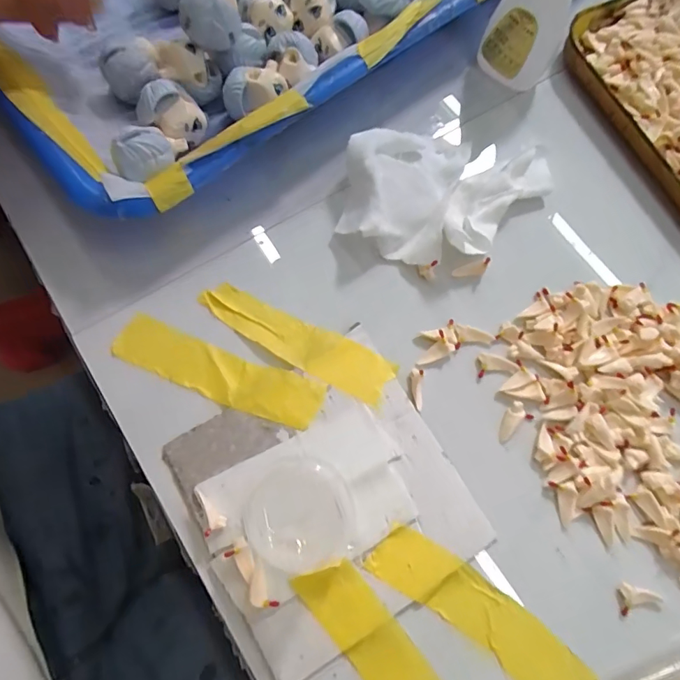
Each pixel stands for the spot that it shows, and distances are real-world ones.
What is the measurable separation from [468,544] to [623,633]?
6.2 cm

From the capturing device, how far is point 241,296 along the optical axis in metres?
0.197

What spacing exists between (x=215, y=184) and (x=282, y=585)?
0.154 m

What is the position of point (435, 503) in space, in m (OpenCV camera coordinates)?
(0.035, 0.061, 0.174)

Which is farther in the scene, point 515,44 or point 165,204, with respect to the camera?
point 515,44

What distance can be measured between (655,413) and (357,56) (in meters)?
0.190

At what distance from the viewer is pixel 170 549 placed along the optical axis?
34.8cm

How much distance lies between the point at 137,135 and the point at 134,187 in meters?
0.024

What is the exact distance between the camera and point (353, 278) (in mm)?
206

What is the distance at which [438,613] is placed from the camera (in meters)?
0.165

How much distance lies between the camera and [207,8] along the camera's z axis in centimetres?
18.7

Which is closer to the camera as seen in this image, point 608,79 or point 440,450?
point 440,450

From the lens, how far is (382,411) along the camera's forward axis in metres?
0.183

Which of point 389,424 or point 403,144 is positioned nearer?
point 389,424

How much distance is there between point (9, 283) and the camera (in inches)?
27.94

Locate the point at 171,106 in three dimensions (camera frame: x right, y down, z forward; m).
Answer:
(-0.071, -0.098, 0.198)

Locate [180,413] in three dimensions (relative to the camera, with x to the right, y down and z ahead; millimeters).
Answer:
(-61, 28, 181)

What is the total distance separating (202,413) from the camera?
18.1 centimetres

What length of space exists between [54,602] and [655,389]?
1.099ft

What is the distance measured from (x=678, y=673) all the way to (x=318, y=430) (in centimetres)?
14.6

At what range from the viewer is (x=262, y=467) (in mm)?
172
